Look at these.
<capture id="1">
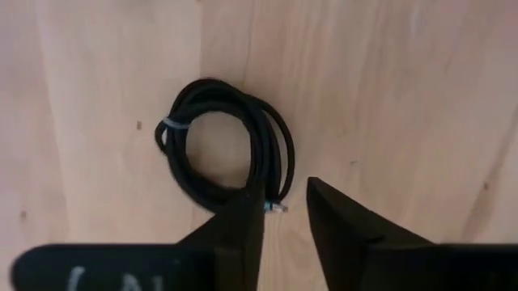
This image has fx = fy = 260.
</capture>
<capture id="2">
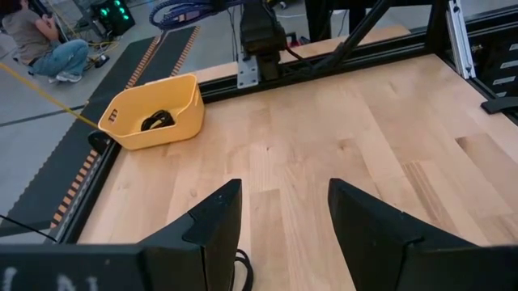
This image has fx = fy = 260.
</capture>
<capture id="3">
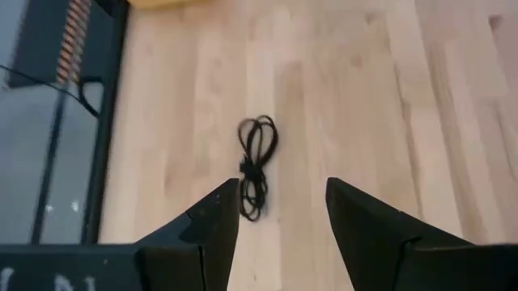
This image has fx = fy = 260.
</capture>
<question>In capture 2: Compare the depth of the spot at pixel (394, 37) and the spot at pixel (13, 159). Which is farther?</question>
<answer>The spot at pixel (13, 159)</answer>
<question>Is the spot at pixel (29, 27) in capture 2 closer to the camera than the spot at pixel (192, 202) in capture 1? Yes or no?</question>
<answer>No</answer>
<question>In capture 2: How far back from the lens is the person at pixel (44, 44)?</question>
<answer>293.8 centimetres</answer>
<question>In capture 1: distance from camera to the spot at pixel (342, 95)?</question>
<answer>15.1 centimetres</answer>
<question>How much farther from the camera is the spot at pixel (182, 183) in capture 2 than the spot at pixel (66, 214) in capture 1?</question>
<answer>29.3 centimetres</answer>
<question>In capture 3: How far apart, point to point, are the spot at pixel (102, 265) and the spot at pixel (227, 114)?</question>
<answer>41.2 centimetres</answer>
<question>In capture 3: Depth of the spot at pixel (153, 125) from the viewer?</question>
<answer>46.3 centimetres</answer>
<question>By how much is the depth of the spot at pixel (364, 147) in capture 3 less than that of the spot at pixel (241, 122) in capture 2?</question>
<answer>17.4 centimetres</answer>
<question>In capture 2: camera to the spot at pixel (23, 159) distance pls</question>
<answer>225.5 centimetres</answer>
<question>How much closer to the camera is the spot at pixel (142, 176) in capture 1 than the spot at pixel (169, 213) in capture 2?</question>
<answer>26.4 centimetres</answer>
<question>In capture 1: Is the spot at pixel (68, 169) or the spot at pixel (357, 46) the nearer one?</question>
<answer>The spot at pixel (357, 46)</answer>
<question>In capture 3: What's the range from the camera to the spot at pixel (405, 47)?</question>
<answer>40.5 centimetres</answer>
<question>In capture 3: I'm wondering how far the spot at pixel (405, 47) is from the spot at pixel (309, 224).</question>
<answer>30.9 centimetres</answer>
